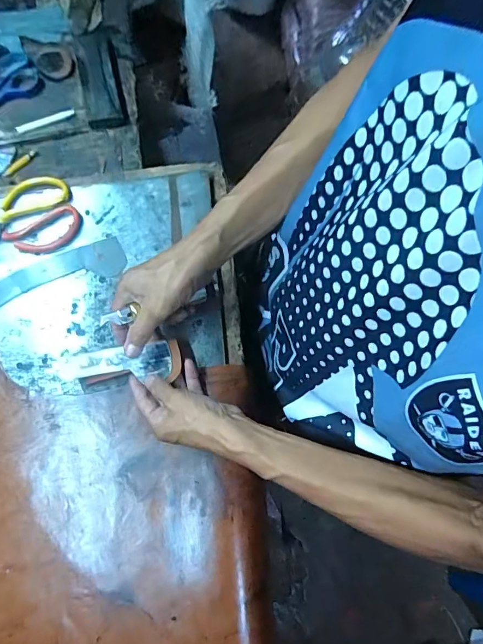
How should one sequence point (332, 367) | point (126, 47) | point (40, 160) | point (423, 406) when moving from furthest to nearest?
point (126, 47) > point (40, 160) > point (332, 367) > point (423, 406)

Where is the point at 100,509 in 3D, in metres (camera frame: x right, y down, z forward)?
(-0.160, 0.215, 0.417)

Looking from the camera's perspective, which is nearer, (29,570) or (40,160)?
(29,570)

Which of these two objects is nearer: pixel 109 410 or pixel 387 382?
pixel 387 382

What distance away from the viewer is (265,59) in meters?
1.814

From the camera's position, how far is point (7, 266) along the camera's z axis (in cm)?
52.5

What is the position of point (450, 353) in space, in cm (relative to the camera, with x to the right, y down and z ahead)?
(11.8, 2.2, 24.3)

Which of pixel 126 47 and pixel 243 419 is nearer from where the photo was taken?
pixel 243 419

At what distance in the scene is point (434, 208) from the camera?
246mm

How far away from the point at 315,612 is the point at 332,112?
128.4 cm

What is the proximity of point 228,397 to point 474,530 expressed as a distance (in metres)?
0.267

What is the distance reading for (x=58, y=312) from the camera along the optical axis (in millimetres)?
506

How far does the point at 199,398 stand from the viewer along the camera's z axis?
0.395m

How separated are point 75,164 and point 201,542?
54.1cm

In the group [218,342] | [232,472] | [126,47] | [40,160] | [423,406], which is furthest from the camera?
[126,47]

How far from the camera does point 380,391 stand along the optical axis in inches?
12.47

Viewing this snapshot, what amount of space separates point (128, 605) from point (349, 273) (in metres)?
0.398

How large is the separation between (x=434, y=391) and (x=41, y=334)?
440mm

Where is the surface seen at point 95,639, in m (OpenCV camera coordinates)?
(-0.156, 0.341, 0.366)

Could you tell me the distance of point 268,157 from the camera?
16.40 inches

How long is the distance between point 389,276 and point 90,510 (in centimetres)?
38.2

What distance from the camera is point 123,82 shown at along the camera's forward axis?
68.6 cm

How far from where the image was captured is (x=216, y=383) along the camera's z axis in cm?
47.5
